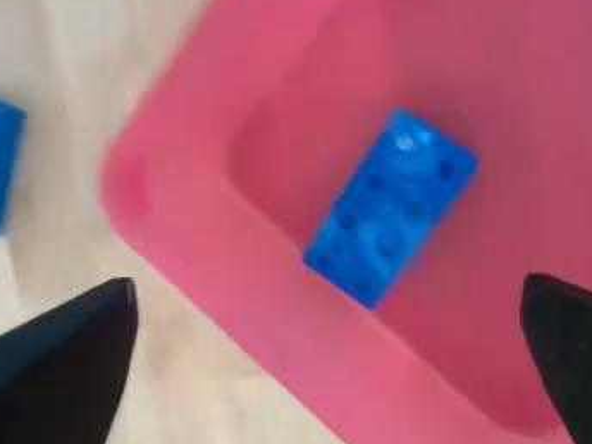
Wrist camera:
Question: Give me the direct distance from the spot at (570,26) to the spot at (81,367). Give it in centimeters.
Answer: The distance is about 17.8 cm.

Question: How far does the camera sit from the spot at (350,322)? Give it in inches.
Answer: Roughly 8.1 in from the viewpoint.

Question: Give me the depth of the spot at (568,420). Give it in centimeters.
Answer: 9.5 cm or so.

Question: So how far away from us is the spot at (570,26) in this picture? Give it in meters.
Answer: 0.181 m, roughly.

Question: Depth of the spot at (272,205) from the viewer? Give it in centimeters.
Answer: The depth is 22.2 cm.

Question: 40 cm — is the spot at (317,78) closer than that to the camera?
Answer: yes

